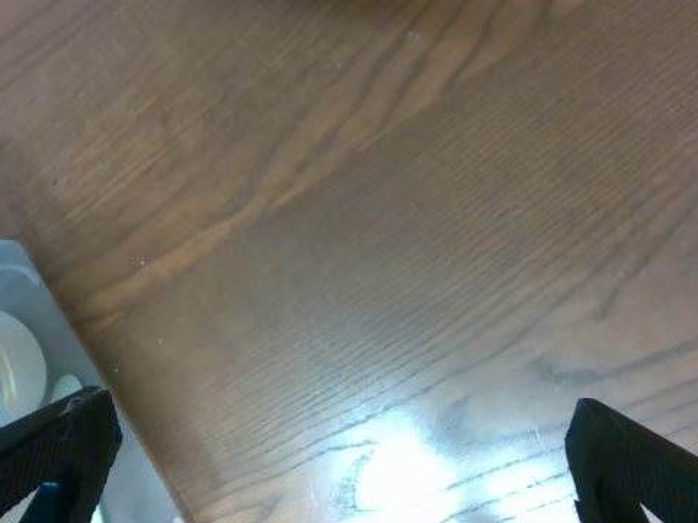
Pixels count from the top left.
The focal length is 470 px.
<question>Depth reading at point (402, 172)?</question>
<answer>31.6 centimeters</answer>
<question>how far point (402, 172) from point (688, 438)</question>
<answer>25.2 centimeters</answer>
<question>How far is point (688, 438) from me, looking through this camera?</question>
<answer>30.6 centimeters</answer>
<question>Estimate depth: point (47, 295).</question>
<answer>36.3 centimeters</answer>
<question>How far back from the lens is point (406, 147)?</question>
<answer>31.4 centimeters</answer>
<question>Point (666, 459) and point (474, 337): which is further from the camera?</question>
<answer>Point (474, 337)</answer>
